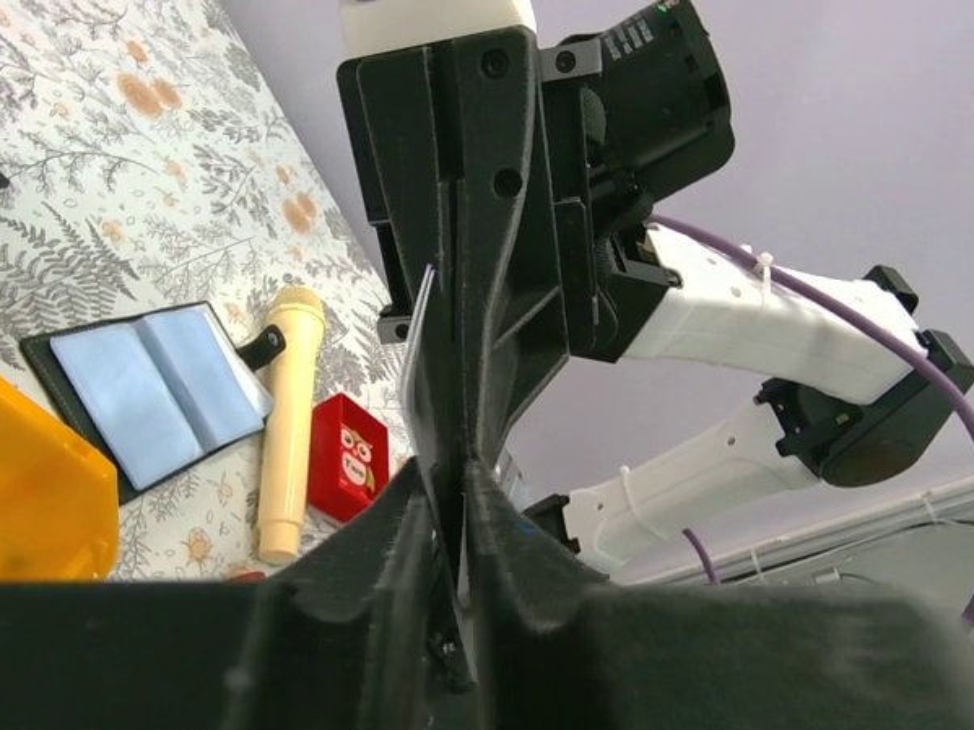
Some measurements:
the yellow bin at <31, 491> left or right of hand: left
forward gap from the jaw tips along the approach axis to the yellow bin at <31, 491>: 0.06 meters
